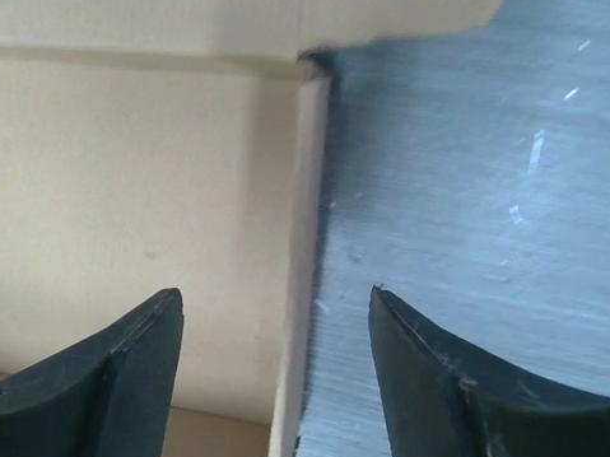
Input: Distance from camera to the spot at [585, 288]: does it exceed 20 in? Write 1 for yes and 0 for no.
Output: 0
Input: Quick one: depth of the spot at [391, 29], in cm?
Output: Roughly 20.1 cm from the viewpoint.
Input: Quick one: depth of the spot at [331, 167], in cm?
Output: About 22.1 cm from the camera.
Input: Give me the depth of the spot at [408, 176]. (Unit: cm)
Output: About 21.7 cm.
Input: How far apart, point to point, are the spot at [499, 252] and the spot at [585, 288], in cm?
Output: Straight line: 4.0 cm.
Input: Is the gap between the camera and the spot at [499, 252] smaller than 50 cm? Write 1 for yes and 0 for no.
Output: 1
